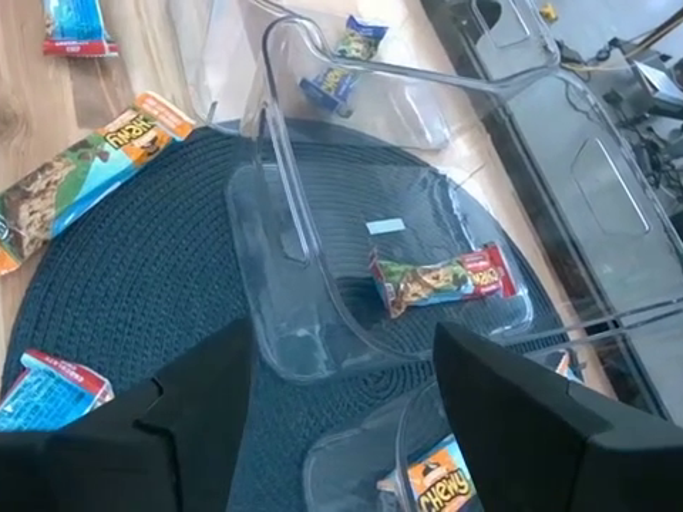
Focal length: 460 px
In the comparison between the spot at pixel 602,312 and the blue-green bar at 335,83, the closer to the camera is the blue-green bar at 335,83.
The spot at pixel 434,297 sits 0.307 m from the camera.
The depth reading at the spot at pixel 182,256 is 0.255 m.
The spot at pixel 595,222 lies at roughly 0.381 m from the camera.
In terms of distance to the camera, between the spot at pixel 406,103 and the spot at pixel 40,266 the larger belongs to the spot at pixel 406,103.
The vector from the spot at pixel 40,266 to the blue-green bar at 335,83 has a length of 0.199 m.
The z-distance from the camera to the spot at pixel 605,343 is 0.388 m.
